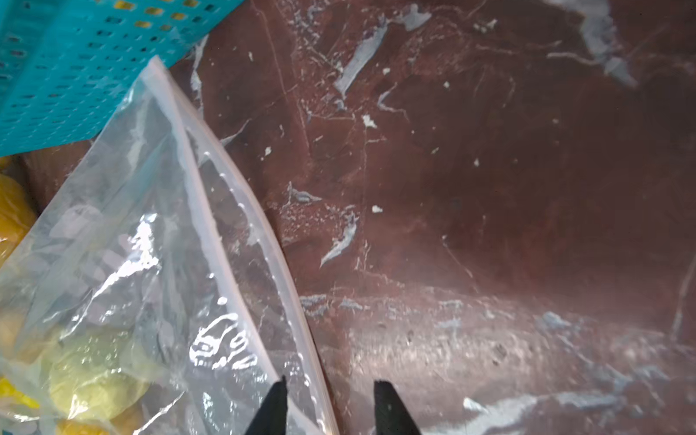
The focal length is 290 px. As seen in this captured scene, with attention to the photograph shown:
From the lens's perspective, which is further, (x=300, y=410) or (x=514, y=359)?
(x=300, y=410)

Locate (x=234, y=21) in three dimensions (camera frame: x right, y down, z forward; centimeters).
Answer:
(-6.8, -10.8, 17.3)

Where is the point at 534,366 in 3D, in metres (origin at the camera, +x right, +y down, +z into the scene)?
(0.081, 0.061, 0.131)

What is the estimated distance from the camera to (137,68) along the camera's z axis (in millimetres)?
178

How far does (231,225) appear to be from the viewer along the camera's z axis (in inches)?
7.83

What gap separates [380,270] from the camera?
15.6cm

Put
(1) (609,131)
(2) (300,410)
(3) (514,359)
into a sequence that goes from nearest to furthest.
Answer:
(1) (609,131)
(3) (514,359)
(2) (300,410)

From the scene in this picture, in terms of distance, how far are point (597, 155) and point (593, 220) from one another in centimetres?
2.2

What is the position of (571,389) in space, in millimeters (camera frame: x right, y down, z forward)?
(93, 67, 126)

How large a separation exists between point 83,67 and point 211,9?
0.242 feet

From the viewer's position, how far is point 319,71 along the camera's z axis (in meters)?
0.15

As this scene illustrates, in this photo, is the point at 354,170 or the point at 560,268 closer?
the point at 560,268

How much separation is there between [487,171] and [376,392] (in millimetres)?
93

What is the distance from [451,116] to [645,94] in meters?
0.06

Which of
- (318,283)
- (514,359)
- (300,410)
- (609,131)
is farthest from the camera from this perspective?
(300,410)

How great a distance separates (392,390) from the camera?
0.09m

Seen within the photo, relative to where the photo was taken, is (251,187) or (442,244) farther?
(251,187)

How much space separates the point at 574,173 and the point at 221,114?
18.8 cm

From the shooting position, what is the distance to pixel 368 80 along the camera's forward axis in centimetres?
14.4

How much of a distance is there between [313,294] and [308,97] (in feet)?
0.35

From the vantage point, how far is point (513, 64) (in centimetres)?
12.0

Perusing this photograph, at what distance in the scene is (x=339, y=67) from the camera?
150 millimetres

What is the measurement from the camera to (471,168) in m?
0.13
